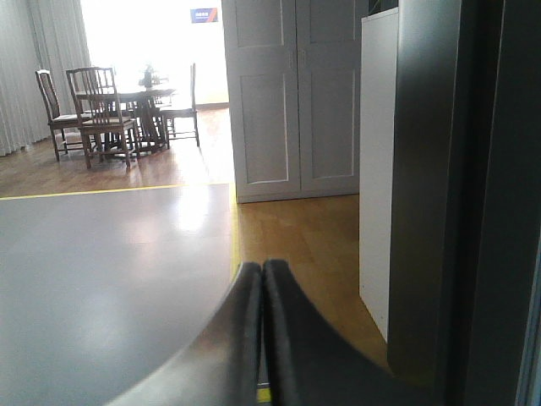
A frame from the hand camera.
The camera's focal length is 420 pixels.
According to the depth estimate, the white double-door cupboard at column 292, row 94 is 2.6 m from the camera.
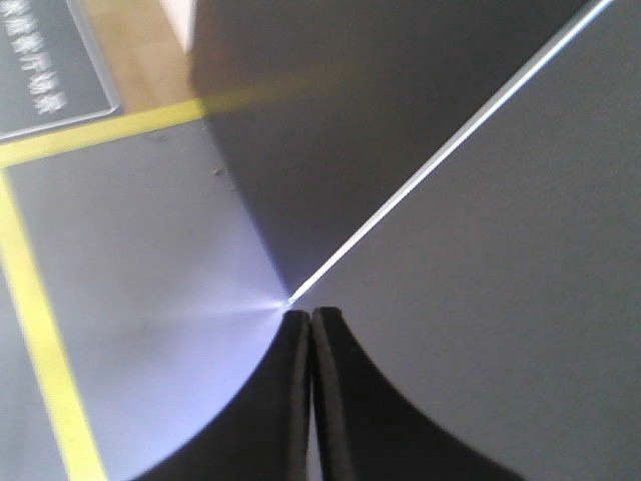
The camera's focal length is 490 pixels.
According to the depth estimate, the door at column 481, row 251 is 0.5 m from the camera.
